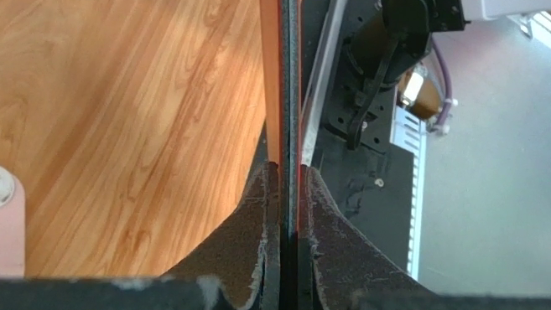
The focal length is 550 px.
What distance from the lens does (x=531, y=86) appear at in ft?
2.294

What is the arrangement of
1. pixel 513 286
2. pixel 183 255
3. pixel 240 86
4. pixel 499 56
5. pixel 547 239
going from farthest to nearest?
pixel 499 56 → pixel 547 239 → pixel 513 286 → pixel 240 86 → pixel 183 255

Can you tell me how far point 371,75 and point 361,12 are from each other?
0.098 meters

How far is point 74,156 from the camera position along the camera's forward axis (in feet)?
1.188

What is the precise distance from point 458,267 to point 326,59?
225mm

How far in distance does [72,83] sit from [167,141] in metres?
0.077

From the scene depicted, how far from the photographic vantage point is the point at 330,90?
49.8 cm

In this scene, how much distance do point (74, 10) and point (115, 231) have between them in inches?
6.83

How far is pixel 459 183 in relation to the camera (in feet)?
1.774

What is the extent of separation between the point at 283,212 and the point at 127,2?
1.229 ft

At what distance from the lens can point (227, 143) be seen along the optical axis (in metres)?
0.427

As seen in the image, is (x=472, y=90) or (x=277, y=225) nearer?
(x=277, y=225)

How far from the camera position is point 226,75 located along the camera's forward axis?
45.5 centimetres

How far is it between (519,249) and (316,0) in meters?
0.328

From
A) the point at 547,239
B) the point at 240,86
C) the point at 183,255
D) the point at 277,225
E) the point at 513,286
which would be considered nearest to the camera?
the point at 277,225

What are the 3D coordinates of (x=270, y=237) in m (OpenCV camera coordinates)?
(-0.001, 0.014, 0.095)

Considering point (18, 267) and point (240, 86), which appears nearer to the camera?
point (18, 267)

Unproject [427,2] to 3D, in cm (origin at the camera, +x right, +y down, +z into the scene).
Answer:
(12.3, -12.3, 42.9)

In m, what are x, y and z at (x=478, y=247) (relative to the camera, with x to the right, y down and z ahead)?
(0.192, 0.087, 0.516)

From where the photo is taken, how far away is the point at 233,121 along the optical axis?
440 millimetres

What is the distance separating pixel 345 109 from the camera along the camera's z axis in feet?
1.627

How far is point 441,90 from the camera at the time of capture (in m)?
0.595
